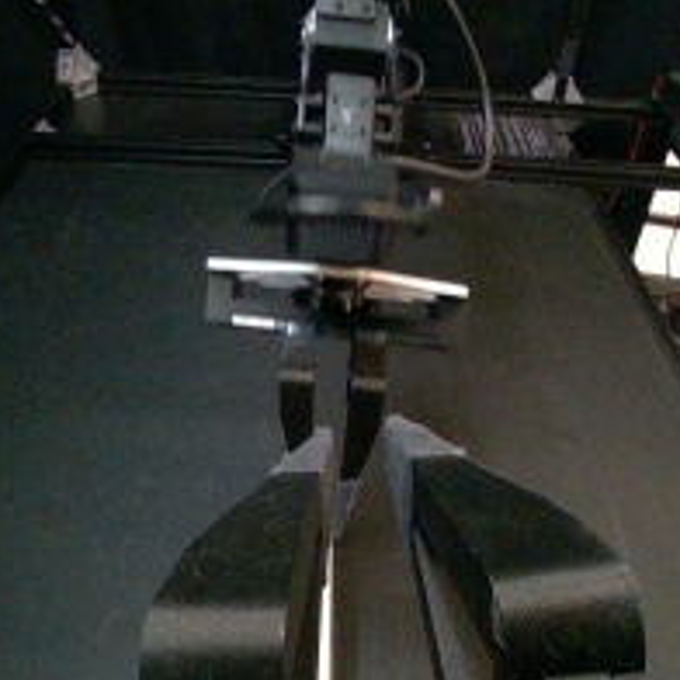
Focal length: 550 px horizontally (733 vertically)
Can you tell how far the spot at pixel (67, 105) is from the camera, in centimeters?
82.1
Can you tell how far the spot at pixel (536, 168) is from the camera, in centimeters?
74.1
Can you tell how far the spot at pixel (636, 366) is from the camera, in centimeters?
52.4
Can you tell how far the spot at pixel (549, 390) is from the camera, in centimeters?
49.8
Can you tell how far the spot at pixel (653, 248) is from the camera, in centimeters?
108.5
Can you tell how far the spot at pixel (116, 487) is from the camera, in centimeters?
41.5
